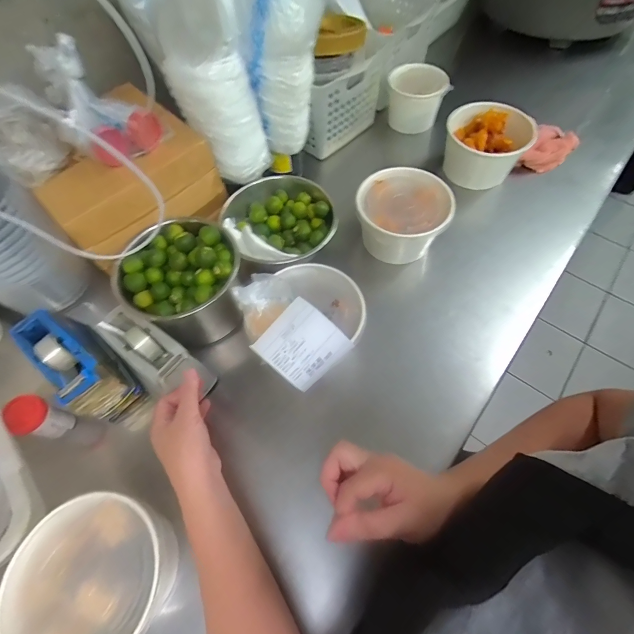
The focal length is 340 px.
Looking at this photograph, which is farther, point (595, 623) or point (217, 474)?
point (217, 474)

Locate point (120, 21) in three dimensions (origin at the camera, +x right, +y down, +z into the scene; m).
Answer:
(-0.213, -0.320, 0.368)

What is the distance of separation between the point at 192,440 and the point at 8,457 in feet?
0.588

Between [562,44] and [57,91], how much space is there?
3.489 ft

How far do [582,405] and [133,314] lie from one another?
0.494m

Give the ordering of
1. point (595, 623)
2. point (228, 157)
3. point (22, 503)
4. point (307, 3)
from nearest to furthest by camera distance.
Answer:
point (595, 623) < point (22, 503) < point (307, 3) < point (228, 157)

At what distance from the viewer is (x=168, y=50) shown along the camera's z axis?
0.399m

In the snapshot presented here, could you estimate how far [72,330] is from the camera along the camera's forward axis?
0.418 meters

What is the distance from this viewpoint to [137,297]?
0.438 meters

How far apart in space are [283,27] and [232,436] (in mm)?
517

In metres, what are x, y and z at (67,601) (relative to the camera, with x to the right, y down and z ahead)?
(-0.215, 0.246, 0.294)

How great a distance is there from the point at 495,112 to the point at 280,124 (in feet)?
1.178

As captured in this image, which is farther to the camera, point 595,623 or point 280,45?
point 280,45

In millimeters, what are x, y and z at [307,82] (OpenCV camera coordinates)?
(-14, -322, 467)

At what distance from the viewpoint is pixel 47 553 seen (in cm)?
30.3

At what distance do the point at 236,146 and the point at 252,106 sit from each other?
0.056m

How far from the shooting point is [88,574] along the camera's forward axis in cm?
30.2

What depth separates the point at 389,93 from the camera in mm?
645

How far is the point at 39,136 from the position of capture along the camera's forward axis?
41.2cm

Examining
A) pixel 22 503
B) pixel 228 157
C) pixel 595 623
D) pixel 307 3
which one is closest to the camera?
pixel 595 623

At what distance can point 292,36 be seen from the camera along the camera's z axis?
0.410 metres

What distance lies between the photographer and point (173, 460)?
32.5 cm

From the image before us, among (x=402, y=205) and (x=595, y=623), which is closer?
(x=595, y=623)
